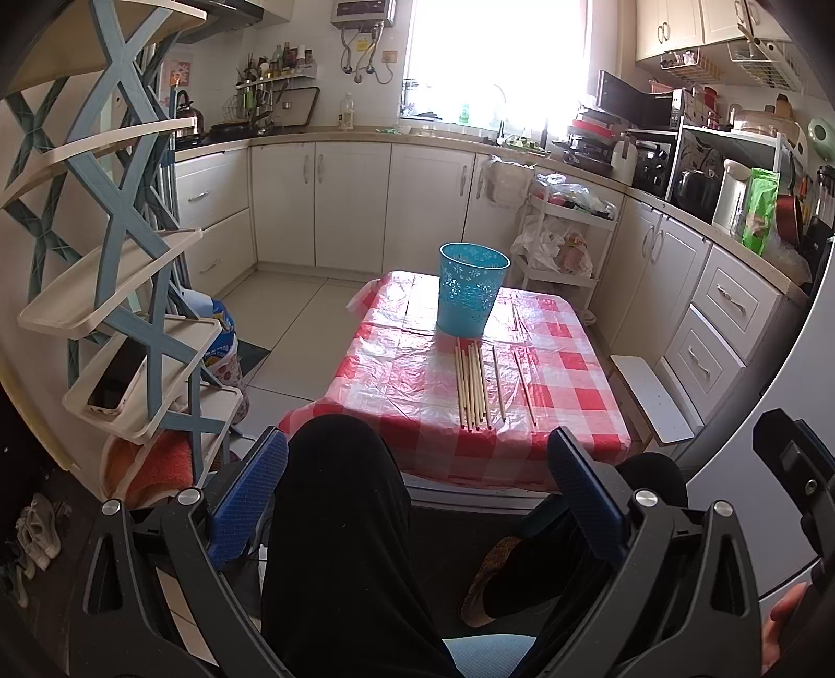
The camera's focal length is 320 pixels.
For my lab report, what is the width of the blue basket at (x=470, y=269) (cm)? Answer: About 11.4 cm.
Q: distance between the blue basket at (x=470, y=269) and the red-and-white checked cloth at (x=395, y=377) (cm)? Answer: Somewhere around 23.5 cm.
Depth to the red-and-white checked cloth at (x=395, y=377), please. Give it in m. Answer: 0.537 m.
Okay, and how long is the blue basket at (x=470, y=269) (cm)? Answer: around 20.0 cm
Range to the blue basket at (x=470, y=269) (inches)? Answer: 22.3 in or so.
